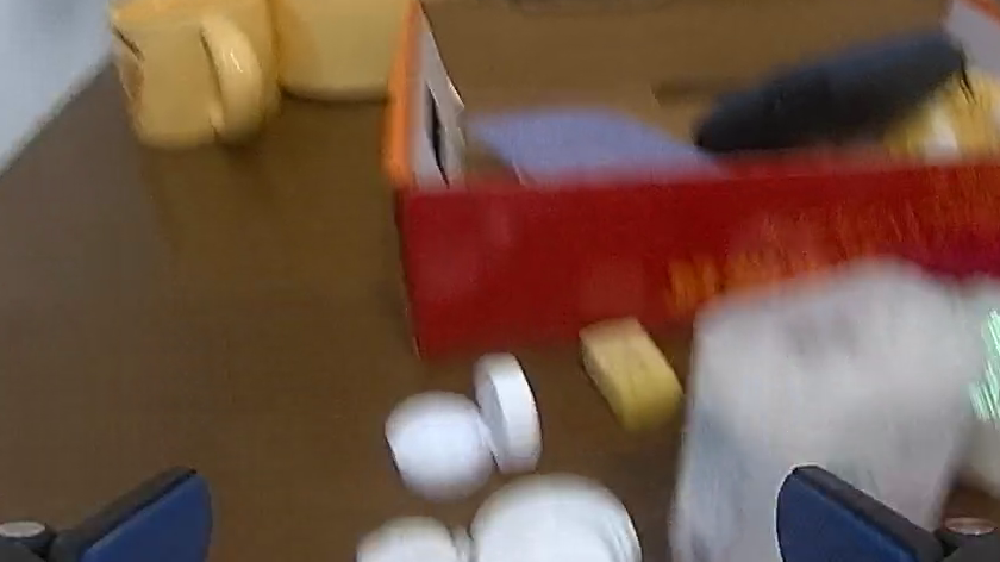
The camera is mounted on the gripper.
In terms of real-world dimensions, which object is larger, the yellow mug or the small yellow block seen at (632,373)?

The yellow mug

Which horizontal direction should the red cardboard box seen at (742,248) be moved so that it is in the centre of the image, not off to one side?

Left

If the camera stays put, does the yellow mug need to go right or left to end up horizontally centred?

Right

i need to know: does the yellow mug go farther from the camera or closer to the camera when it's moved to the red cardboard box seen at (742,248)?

Closer

